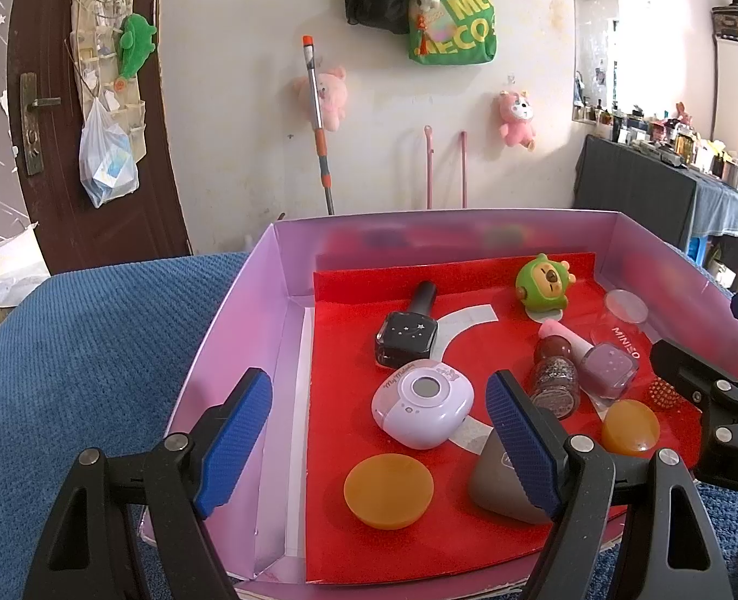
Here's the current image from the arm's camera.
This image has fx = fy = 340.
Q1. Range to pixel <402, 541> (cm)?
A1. 11.7

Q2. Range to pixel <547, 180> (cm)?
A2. 129.8

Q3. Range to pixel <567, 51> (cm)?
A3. 95.3

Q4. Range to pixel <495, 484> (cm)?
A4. 12.1

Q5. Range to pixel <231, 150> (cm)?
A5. 115.8

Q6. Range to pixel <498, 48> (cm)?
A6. 96.5

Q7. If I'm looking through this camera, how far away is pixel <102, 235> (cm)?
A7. 74.5

